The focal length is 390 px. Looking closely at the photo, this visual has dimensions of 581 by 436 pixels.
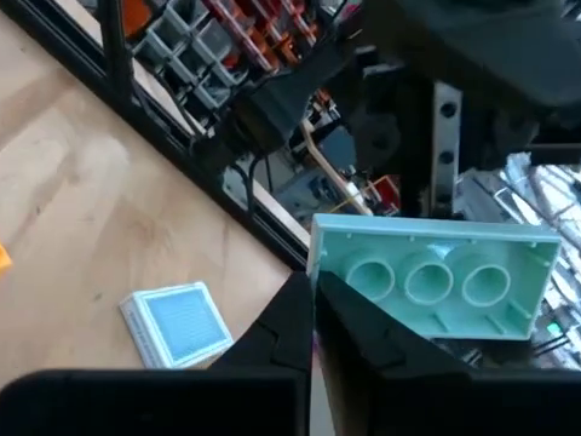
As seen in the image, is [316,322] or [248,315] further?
[248,315]

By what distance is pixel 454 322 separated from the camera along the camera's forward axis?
0.114 m

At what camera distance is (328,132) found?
7.235 ft

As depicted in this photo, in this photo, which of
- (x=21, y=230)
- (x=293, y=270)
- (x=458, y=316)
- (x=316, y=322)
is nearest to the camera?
(x=316, y=322)

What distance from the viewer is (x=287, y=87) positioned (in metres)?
0.460

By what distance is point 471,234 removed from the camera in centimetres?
9.9

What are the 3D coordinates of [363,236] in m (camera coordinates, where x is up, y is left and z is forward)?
(-0.005, -0.018, 0.100)

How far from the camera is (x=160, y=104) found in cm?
51.4

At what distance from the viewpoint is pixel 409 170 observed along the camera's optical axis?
17.6 centimetres

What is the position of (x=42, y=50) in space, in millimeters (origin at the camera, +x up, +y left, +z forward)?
(175, 258, 394)

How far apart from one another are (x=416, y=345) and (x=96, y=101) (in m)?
0.456

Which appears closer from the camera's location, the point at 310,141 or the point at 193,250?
the point at 193,250

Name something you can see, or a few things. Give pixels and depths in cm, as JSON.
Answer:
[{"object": "white-blue card", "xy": [173, 326], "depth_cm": 29.4}]

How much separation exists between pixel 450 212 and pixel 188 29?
194.4 centimetres

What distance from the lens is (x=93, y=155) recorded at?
1.198 ft

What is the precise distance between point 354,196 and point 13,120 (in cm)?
202.1

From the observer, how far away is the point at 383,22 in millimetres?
110

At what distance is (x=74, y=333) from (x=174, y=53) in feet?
6.108
